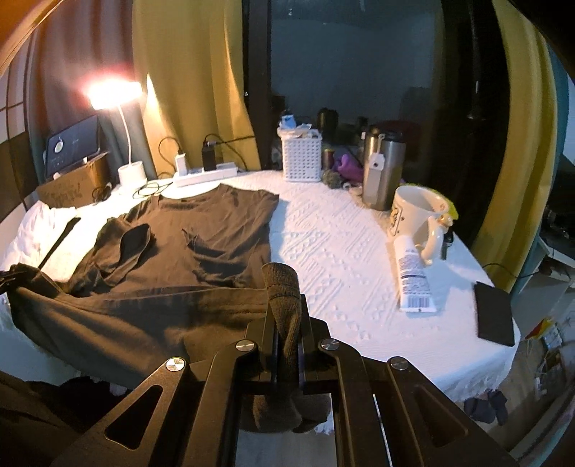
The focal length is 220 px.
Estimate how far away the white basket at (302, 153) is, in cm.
53.6
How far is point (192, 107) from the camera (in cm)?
49.8
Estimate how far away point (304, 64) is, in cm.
48.0
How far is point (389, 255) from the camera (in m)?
0.32
